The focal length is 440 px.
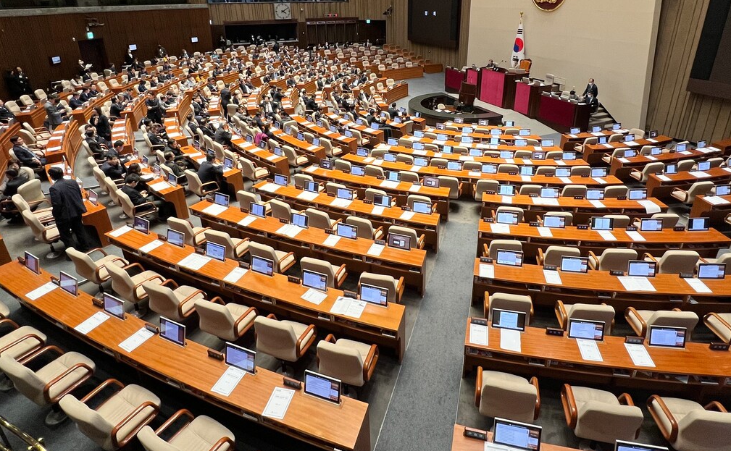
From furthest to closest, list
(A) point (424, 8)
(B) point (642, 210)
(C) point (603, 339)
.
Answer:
(A) point (424, 8) → (B) point (642, 210) → (C) point (603, 339)

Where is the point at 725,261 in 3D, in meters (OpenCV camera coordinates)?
(5.19, 0.52, 6.00)

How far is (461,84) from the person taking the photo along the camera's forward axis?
21.5 metres

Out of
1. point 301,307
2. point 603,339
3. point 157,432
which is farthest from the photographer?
point 301,307

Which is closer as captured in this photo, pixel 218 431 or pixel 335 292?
pixel 218 431

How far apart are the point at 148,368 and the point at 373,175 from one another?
687 cm

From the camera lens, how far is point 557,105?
16.2 m

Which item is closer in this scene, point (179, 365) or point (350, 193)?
point (179, 365)

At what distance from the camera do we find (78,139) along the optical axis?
45.0 ft

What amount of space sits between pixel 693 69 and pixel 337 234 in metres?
13.2

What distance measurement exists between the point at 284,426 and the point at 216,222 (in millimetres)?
5212

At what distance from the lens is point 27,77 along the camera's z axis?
1806 centimetres

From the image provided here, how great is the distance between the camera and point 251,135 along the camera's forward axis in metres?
13.0

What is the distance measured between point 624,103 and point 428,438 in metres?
16.0

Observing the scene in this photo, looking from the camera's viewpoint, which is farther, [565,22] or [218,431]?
[565,22]

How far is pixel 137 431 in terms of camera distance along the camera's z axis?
4.11 metres

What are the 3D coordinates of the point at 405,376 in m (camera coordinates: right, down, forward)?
(0.51, 1.88, 5.40)

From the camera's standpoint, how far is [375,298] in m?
5.53

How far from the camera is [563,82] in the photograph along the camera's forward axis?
18.8 meters

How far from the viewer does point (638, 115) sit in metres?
15.4

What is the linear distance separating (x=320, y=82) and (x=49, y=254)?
16.7 metres

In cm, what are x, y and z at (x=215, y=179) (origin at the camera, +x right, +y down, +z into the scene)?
(-347, -108, 1040)

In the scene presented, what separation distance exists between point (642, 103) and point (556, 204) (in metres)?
10.0
